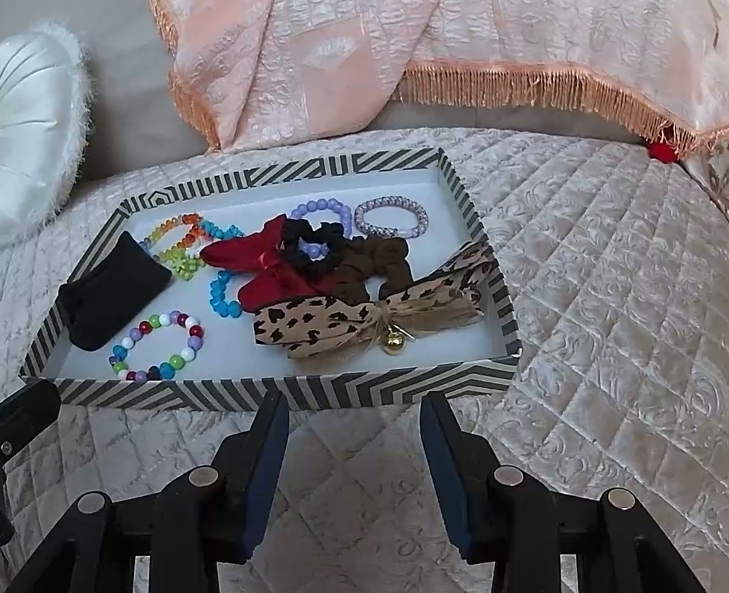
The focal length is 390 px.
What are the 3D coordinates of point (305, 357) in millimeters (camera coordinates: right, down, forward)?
(-34, 35, 223)

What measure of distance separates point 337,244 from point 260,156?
0.257m

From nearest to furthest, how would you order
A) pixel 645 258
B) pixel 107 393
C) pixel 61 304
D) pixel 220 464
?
pixel 220 464, pixel 107 393, pixel 61 304, pixel 645 258

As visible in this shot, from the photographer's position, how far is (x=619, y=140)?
0.422 metres

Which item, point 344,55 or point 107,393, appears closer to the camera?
point 107,393

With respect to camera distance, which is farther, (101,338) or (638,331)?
(101,338)

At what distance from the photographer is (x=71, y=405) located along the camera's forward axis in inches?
8.37

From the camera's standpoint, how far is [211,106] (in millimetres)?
449

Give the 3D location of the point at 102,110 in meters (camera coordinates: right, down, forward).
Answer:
(-0.414, -0.302, 0.465)

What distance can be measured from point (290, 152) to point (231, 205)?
0.130 metres

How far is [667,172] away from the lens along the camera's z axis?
0.368 metres

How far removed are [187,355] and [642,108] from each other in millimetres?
582

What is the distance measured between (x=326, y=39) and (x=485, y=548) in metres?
0.477

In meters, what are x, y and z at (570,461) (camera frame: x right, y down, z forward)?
(0.105, 0.082, 0.163)

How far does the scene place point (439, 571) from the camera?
0.136 m

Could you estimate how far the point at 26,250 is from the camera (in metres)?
0.394

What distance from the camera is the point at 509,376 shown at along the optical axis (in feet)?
0.600

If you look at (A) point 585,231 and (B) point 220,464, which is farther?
(A) point 585,231

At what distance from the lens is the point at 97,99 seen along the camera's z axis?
0.449 m

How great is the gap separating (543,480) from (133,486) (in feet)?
0.719

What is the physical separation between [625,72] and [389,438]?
1.638 ft

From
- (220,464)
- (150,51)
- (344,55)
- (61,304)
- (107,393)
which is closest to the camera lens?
(220,464)

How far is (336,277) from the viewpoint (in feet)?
0.796
